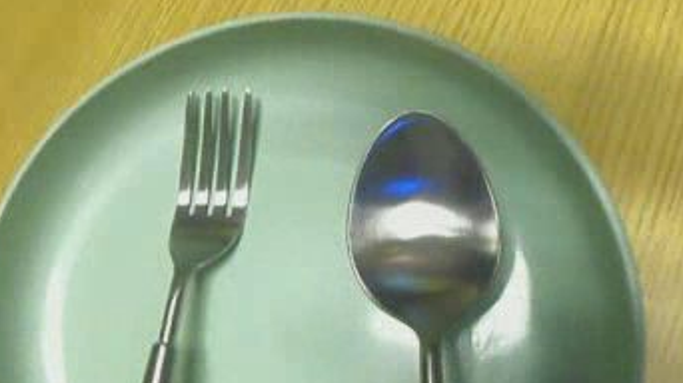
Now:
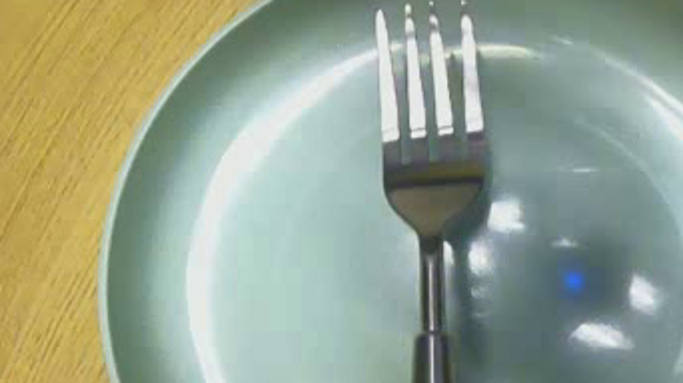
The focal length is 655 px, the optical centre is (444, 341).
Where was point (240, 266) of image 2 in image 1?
[85, 350]
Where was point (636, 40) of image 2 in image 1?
[355, 77]
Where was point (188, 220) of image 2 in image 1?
[37, 319]
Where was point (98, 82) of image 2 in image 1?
out of view
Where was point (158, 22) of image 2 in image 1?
out of view
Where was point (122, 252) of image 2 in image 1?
out of view
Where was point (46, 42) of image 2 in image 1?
out of view
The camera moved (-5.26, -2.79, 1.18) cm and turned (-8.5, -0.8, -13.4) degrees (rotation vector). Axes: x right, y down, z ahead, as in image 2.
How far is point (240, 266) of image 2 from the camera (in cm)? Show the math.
Same point in image 1: (85, 350)
Lens distortion: too large to triangulate
Depth by eye ≈ 18.3 cm
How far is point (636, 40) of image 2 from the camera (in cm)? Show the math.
Same point in image 1: (355, 77)
Lens distortion: too large to triangulate
Depth by eye ≈ 15.8 cm
